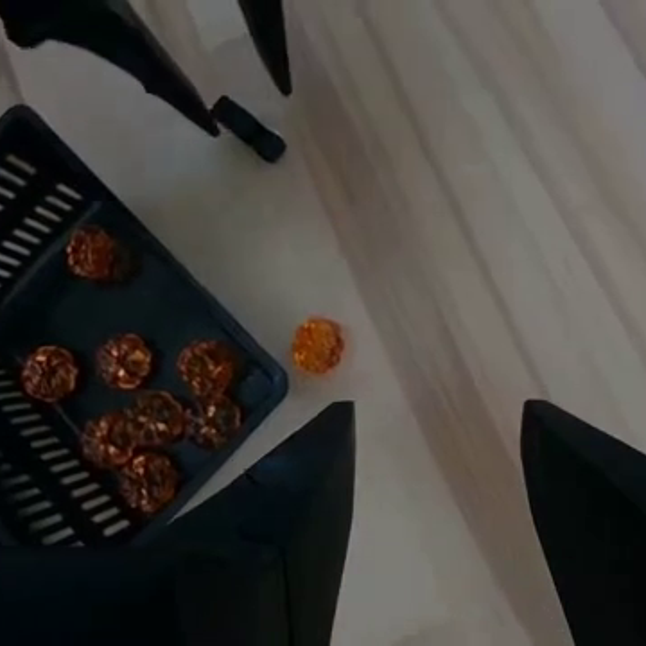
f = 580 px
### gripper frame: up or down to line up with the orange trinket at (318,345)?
down

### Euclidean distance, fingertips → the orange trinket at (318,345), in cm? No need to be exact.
13

